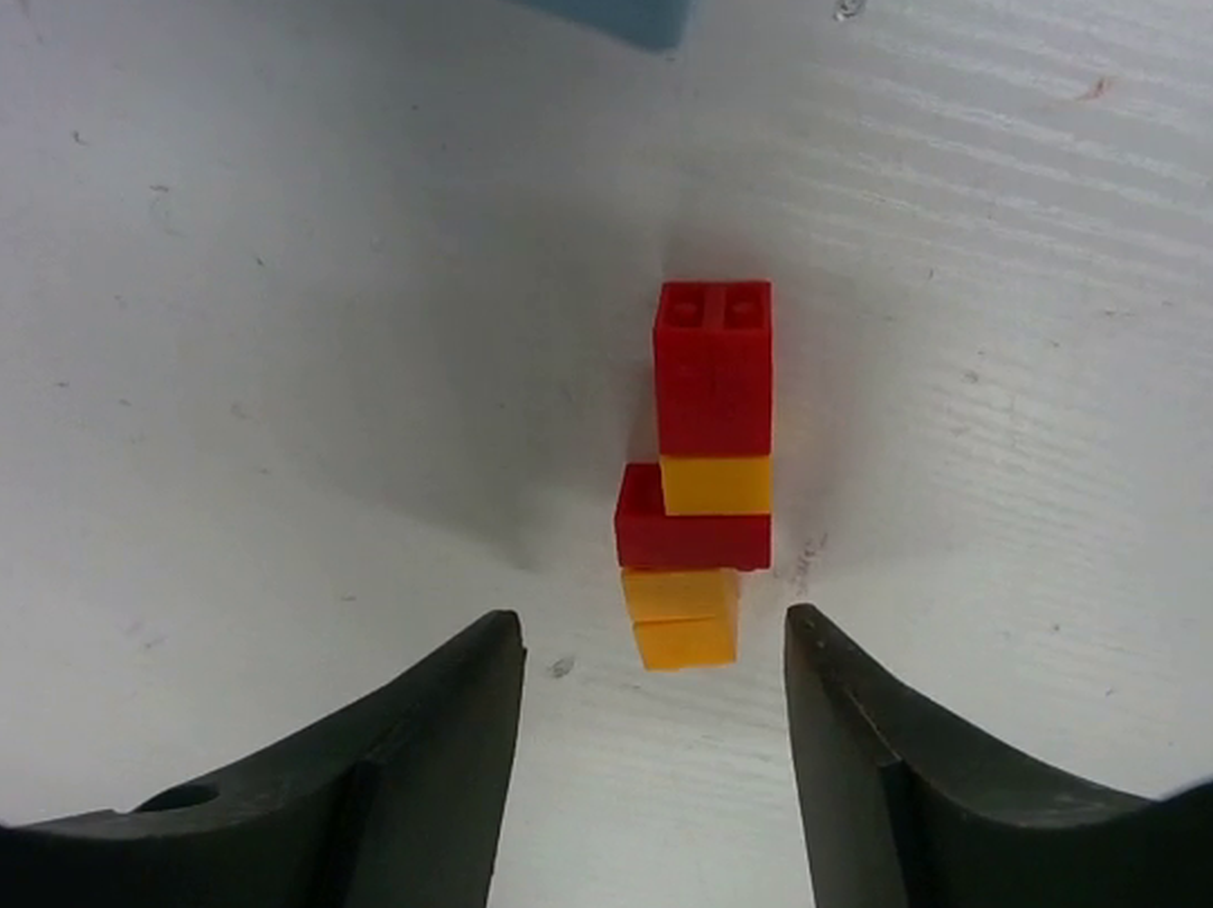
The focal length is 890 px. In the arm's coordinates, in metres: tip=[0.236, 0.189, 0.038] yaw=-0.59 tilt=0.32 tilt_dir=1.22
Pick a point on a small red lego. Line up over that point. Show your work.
Small red lego: pixel (651, 539)
Spot straight below the gripper: (652, 627)
Error right in the image: about 0.001 m
Error up in the image: about 0.020 m
Image right, in the arm's axes = (cos(yaw), sin(yaw)) = (cos(-0.59), sin(-0.59)) = (0.831, -0.556)
Image up, in the arm's axes = (-sin(yaw), cos(yaw)) = (0.556, 0.831)
Move = error right * image right + error up * image up = 0.001 * (0.831, -0.556) + 0.020 * (0.556, 0.831) = (0.012, 0.016) m
Goal = tip + move = (0.236, 0.189) + (0.012, 0.016) = (0.248, 0.205) m
Length of the move = sqrt(0.012^2 + 0.016^2) = 0.02000 m
Lined up to begin with (within 0.02 m)? 0.02000 >= 0.02, so no
